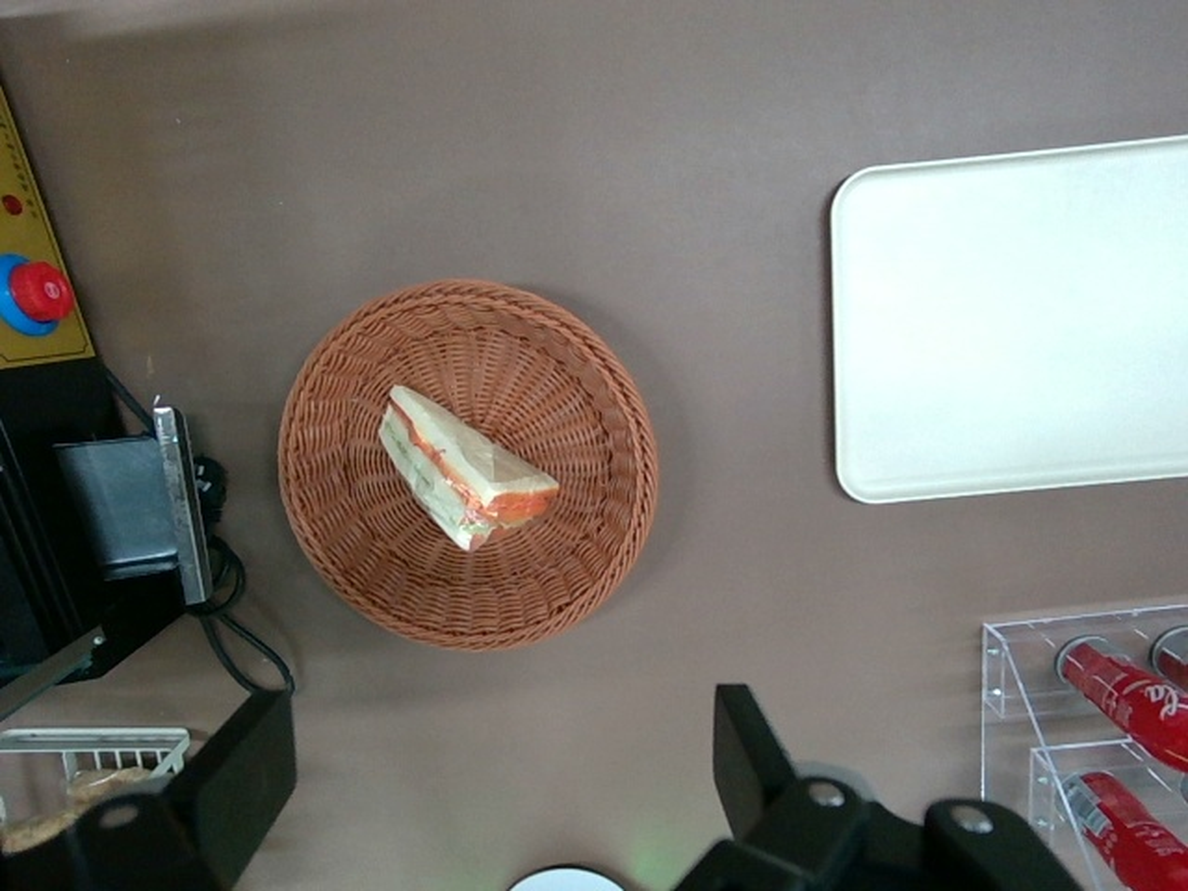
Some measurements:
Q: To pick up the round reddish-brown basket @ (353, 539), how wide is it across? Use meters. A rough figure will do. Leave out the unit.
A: 0.29
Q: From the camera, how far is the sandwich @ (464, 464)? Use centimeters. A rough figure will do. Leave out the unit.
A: 49
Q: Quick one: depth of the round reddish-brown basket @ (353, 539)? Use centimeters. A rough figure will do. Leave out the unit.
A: 59
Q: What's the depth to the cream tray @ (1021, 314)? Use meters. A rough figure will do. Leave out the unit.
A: 0.57
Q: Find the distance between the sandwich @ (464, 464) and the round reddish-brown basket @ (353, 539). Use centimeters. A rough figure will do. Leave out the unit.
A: 16
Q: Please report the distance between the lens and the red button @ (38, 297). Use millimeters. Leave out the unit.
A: 509
